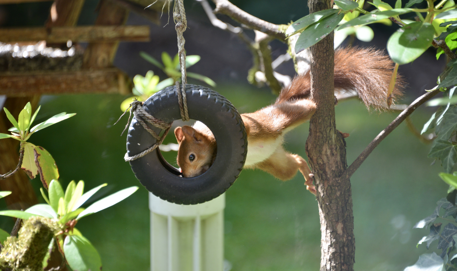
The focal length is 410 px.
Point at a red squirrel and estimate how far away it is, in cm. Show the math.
Location: (289, 117)
Edge pixels: (183, 172), (392, 66)
Size in pixels = √((392 - 183)² + (172 - 66)²) = 234 px
Real size ≈ 40.3 cm
Depth = focal length × real size / size in pixels = 410 × 40.3 / 234 = 70.6 cm
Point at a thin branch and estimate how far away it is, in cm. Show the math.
Location: (386, 132)
Edge pixels: (340, 178), (438, 88)
Size in pixels = √((438 - 340)² + (178 - 88)²) = 133 px
Real size ≈ 19.7 cm
Depth = focal length × real size / size in pixels = 410 × 19.7 / 133 = 60.7 cm
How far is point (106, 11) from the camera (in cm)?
93.3
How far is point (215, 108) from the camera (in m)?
0.500
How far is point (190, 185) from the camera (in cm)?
51.8
